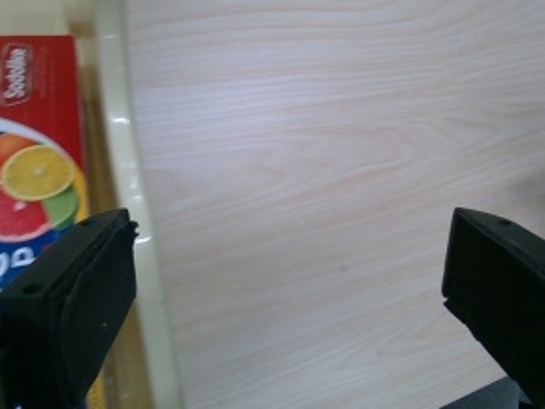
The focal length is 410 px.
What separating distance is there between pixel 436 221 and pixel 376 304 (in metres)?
0.098

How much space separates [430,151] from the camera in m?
0.387

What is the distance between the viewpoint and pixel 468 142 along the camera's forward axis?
405 millimetres

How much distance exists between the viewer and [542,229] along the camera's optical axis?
440 mm

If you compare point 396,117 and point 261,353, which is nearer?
point 261,353

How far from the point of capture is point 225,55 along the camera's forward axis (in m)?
0.314

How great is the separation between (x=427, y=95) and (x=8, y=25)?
1.120ft

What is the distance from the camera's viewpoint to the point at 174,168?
0.297m

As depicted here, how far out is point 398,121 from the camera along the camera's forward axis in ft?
1.226

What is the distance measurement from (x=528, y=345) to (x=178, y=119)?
266 millimetres

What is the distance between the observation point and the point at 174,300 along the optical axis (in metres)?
0.295

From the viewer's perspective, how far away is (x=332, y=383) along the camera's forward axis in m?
0.342

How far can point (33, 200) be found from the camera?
16.2 centimetres

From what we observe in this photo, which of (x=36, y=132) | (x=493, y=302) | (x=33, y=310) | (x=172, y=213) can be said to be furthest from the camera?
(x=172, y=213)

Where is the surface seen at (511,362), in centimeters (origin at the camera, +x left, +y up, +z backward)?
(-4.6, -3.0, -8.0)

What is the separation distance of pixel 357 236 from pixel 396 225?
0.042 m

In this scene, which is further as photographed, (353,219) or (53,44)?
(353,219)

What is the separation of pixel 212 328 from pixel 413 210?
8.17 inches

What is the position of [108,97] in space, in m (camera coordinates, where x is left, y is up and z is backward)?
(0.062, 0.040, -0.150)

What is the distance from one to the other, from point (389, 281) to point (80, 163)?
0.280 metres

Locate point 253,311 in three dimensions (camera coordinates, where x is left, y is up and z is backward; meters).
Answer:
(0.015, -0.083, -0.317)

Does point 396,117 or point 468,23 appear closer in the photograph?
point 396,117

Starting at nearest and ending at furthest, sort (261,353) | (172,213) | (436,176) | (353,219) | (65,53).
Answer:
(65,53) → (172,213) → (261,353) → (353,219) → (436,176)
